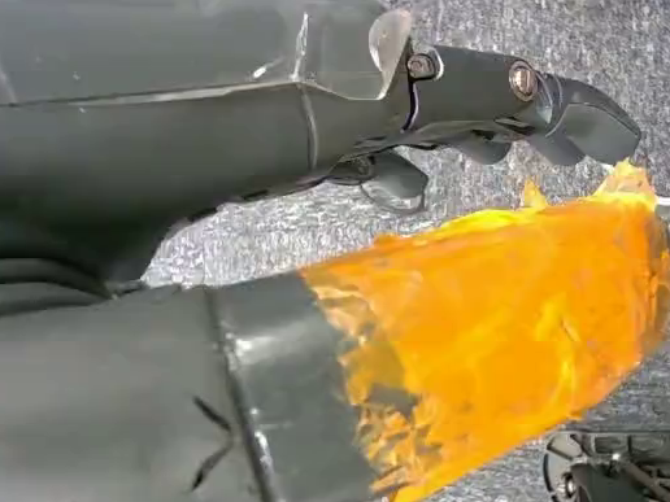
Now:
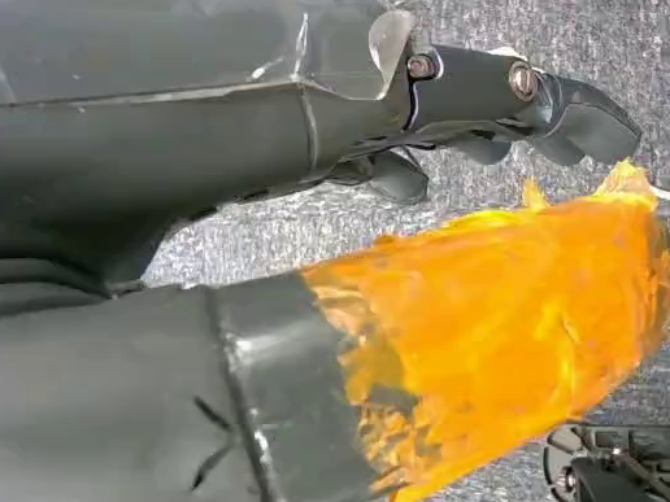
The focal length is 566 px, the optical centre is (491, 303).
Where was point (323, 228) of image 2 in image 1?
[322, 239]
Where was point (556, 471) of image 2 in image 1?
[556, 478]
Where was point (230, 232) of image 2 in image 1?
[230, 244]
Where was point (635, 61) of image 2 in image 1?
[628, 69]
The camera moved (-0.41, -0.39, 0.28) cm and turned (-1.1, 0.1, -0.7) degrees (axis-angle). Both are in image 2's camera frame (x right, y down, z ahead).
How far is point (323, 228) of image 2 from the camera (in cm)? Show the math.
In image 1: (322, 239)
Lens distortion: small
With the camera's turn undone = (322, 239) rotated by (1.1, -0.1, 0.7) degrees = (321, 226)
Disparity in x = 321 - 323 = -2 px, too small to triangulate
Depth by eye ≈ 90.1 cm
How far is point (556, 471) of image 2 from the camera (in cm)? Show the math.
In image 1: (556, 478)
Lens distortion: small
With the camera's turn undone = (556, 478) rotated by (1.1, -0.1, 0.7) degrees = (553, 467)
Disparity in y = 467 - 471 = -4 px, too small to triangulate
Depth by eye ≈ 68.4 cm
